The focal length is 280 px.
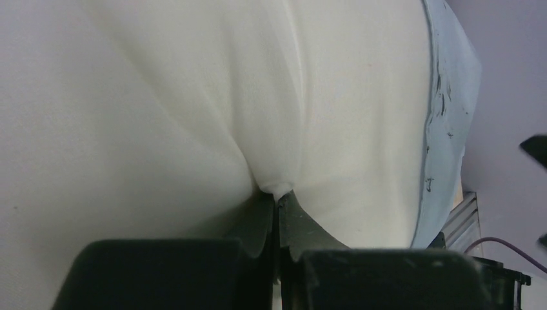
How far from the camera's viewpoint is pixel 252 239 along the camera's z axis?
0.257 feet

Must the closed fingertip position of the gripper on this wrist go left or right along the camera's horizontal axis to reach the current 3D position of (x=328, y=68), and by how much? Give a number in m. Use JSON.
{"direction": "right", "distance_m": 0.024}

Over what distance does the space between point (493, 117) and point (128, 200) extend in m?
0.781

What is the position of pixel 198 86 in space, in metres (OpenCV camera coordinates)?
(-0.028, -0.024, 0.096)

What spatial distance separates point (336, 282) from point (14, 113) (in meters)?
0.090

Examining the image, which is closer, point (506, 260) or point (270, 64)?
point (270, 64)

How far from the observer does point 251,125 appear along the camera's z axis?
11.1 centimetres

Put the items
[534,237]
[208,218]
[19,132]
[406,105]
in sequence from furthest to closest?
1. [534,237]
2. [406,105]
3. [208,218]
4. [19,132]

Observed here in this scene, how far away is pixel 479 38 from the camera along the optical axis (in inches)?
24.43

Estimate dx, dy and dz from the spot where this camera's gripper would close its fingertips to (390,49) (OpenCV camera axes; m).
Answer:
(0.062, -0.077, 0.003)

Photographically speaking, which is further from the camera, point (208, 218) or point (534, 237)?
point (534, 237)

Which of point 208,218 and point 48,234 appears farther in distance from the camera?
point 208,218

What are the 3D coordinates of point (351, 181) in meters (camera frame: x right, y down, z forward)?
(0.040, 0.014, 0.151)

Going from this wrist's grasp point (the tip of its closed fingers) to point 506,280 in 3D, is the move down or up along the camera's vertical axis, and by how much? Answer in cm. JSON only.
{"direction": "down", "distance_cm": 15.7}

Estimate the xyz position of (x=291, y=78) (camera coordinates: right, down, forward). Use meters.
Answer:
(0.006, -0.033, 0.120)

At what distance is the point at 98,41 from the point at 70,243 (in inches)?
2.35

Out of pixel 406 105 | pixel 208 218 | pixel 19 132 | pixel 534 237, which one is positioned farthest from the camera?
pixel 534 237

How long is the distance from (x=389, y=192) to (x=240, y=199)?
0.099 metres

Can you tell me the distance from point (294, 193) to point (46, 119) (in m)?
0.095

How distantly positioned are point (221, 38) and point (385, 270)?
0.307 feet

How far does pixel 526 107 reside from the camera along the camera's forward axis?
58.9cm

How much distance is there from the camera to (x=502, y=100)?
0.617 m

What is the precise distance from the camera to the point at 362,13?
142 mm

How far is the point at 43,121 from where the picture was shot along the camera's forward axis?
76 millimetres

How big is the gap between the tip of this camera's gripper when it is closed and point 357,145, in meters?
0.049

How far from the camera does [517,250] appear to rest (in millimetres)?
654

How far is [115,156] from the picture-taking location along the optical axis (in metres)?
0.086
